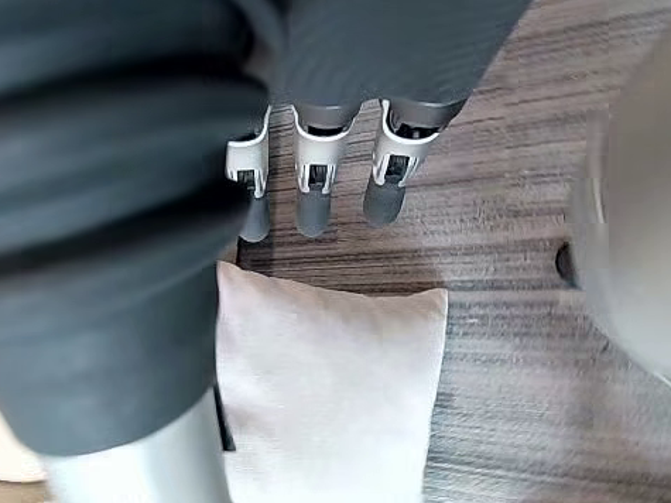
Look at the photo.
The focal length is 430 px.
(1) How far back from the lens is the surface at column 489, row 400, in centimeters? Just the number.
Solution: 55.3
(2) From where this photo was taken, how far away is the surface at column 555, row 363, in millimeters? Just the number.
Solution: 537
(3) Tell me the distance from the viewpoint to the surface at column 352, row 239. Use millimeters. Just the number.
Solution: 635
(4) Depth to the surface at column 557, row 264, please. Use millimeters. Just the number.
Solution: 549
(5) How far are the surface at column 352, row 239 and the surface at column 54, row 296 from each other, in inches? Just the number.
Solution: 23.4
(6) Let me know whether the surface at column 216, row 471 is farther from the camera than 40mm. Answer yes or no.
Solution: yes
